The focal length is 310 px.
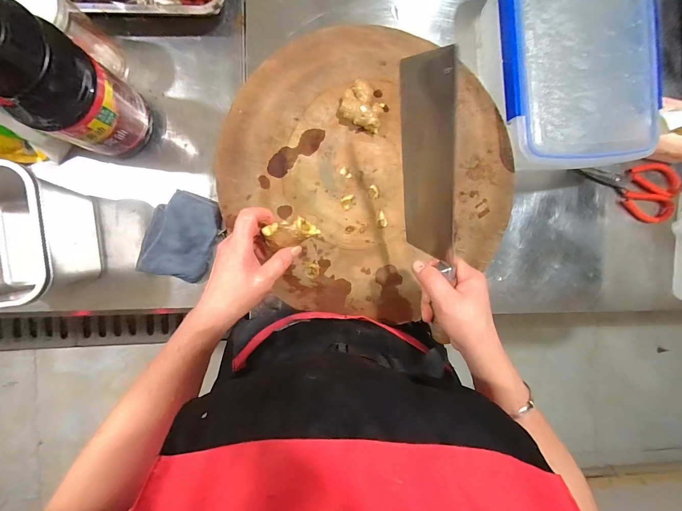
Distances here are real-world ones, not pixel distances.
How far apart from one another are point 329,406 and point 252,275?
0.544 ft

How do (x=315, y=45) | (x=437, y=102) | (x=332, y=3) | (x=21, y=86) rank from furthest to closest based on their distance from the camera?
(x=332, y=3) → (x=315, y=45) → (x=21, y=86) → (x=437, y=102)

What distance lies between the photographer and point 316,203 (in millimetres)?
445

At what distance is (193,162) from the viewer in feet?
1.726

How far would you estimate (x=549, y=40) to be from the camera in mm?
398

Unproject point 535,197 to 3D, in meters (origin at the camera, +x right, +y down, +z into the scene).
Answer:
(0.347, -0.104, 0.538)

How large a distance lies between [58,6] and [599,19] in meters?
0.687

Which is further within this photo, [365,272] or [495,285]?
[495,285]

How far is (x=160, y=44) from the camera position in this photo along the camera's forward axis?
0.500 m

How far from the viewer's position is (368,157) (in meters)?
0.444

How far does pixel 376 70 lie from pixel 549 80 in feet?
0.763

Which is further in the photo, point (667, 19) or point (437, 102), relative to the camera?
point (667, 19)

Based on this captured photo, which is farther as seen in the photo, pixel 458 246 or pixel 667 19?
pixel 667 19

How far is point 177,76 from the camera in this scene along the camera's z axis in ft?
1.640

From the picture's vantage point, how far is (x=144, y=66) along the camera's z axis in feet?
1.645

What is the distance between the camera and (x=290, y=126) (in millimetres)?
435

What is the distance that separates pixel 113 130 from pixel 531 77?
0.571 m

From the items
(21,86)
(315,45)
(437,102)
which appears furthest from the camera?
(315,45)

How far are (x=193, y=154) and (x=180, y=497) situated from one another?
48.6 centimetres

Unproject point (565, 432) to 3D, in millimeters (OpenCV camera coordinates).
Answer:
(1069, 841, 1449)

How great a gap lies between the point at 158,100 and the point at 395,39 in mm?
379

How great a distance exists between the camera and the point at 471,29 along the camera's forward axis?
51.3 cm

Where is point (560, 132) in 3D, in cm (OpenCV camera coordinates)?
(29.9, -16.8, 41.0)
